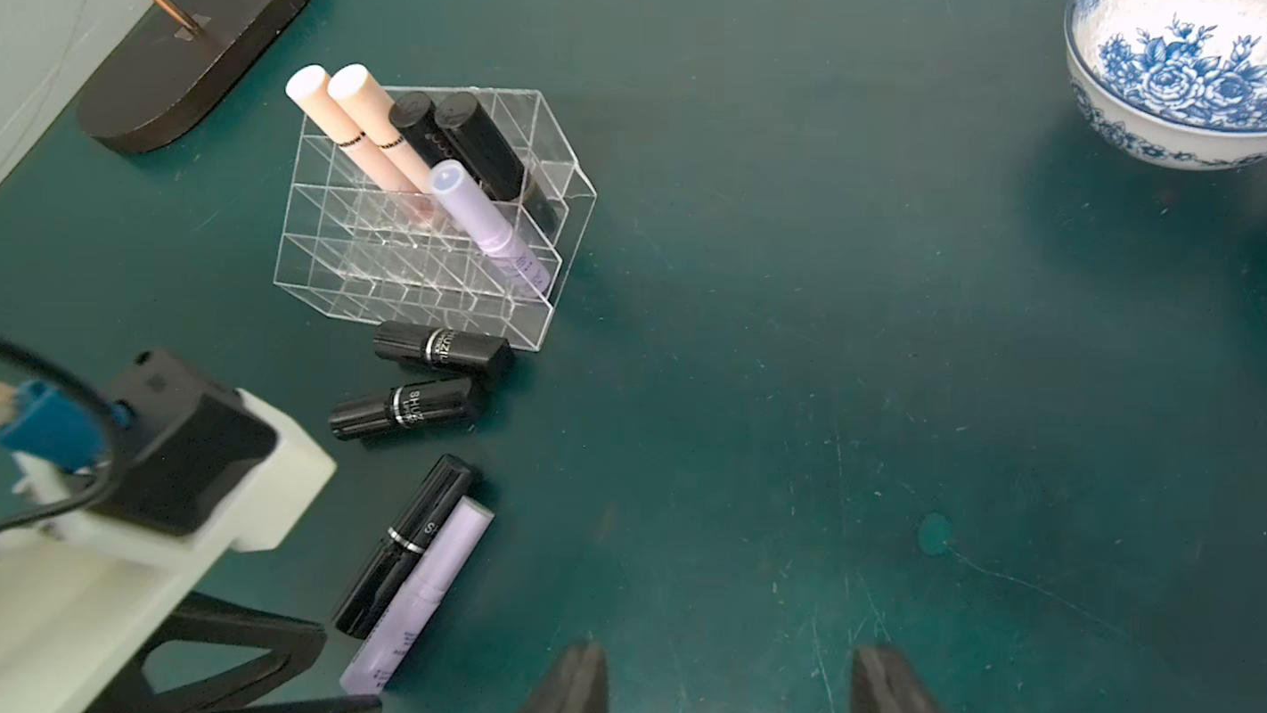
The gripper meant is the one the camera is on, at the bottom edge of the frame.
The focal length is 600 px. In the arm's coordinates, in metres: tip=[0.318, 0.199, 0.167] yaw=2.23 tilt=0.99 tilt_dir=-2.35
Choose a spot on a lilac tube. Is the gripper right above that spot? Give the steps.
Lilac tube: at (484, 221)
Where the gripper would land: (797, 696)
Offset right in the picture ≈ -0.126 m
Offset up in the picture ≈ 0.176 m
Picture right, in the arm's axes = (cos(yaw), sin(yaw)) = (cos(2.23), sin(2.23)) = (-0.612, 0.790)
Picture up, in the arm's axes = (-sin(yaw), cos(yaw)) = (-0.790, -0.612)
Move = offset right * picture right + offset up * picture up = -0.126 * (-0.612, 0.790) + 0.176 * (-0.790, -0.612) = (-0.062, -0.207) m
Goal = tip + move = (0.318, 0.199) + (-0.062, -0.207) = (0.256, -0.008) m
Length of the move = sqrt((-0.062)^2 + (-0.207)^2) = 0.216 m
Lined up (within 0.02 m)? 0.216 >= 0.02, so no
